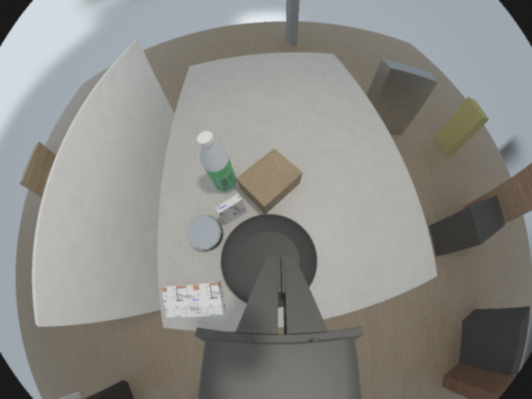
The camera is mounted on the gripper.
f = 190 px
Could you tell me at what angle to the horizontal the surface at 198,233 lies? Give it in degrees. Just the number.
0
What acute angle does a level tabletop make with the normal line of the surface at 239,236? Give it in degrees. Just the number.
63
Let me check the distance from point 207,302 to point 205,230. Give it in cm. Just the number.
16.7
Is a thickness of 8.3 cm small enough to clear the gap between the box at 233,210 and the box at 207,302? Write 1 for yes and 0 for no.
1
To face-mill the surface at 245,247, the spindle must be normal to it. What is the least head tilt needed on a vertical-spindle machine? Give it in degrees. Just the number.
2
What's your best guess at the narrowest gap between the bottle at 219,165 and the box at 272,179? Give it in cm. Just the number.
1.1
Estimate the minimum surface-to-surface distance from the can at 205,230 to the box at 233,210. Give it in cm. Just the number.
1.5
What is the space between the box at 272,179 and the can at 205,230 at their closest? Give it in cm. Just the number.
9.8
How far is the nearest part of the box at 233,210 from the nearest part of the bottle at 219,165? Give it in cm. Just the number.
5.3
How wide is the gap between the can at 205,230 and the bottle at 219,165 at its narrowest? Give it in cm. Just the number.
7.3
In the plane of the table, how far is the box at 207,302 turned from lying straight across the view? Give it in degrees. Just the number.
11
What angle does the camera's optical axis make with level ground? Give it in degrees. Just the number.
68
